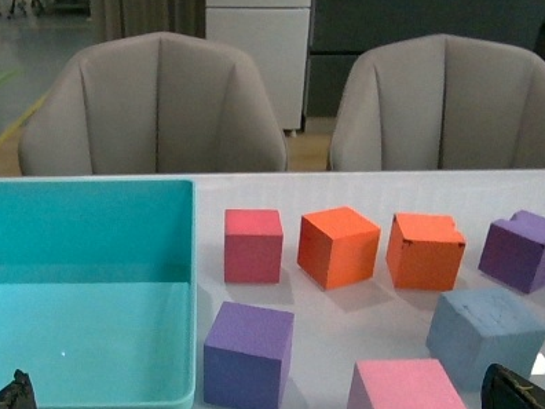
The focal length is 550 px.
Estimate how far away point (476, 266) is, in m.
0.612
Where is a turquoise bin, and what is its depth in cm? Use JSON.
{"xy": [58, 281], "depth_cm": 58.5}
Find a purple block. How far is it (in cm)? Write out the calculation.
Pixel: (247, 347)
Opposite edges: (237, 408), (255, 306)
Size in pixels = sqrt((255 - 237)^2 + (408 - 306)^2) = 104 px
True size ≈ 7.9 cm
Depth = focal length * true size / size in pixels = 550 * 7.9 / 104 = 41.8 cm
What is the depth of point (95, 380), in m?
0.457
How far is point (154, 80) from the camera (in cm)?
99.5
